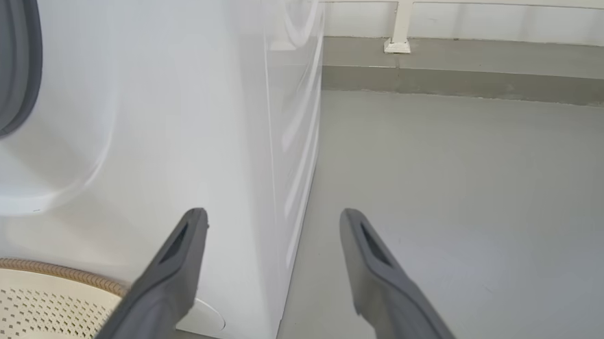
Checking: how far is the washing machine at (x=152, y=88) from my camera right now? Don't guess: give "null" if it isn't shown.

around 19.5 cm

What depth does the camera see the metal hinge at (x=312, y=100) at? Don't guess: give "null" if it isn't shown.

null

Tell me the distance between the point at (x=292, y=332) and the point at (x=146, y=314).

around 44.0 cm

